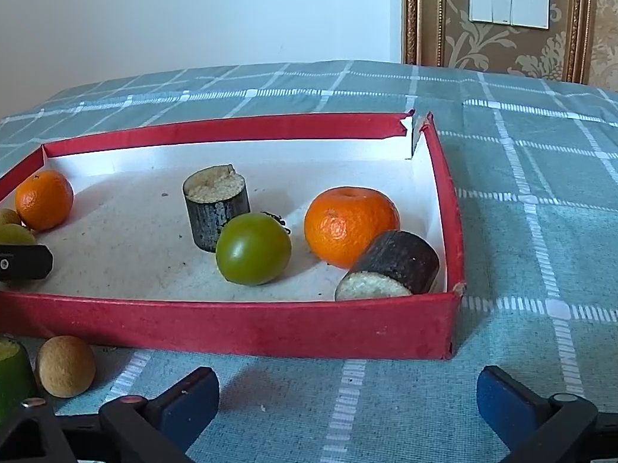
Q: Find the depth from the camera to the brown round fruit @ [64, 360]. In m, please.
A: Approx. 0.145 m
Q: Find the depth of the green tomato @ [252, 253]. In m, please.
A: Approx. 0.192 m
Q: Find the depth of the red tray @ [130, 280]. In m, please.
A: Approx. 0.213 m
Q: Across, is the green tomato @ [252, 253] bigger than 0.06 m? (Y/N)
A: N
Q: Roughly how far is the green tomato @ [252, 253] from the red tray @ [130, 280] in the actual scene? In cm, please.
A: Approx. 7.6 cm
